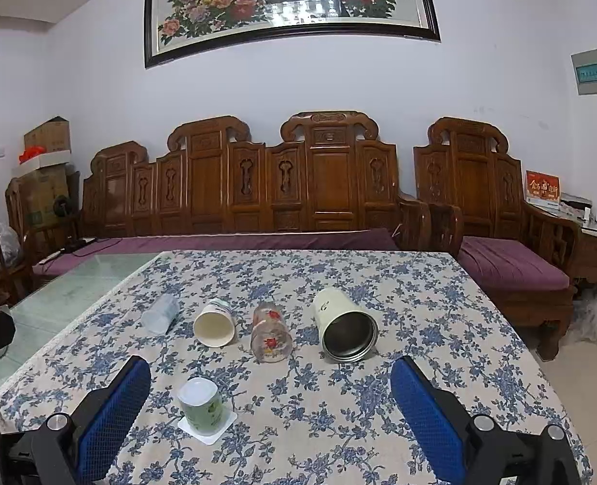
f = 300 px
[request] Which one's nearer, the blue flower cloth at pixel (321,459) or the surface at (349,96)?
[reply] The blue flower cloth at pixel (321,459).
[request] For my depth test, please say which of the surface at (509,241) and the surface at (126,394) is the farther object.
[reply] The surface at (509,241).
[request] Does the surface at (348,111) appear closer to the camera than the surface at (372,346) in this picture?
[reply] Nope.
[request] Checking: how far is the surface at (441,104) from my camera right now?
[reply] Approx. 1.41 meters.
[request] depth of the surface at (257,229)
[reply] Approx. 1.62 meters.
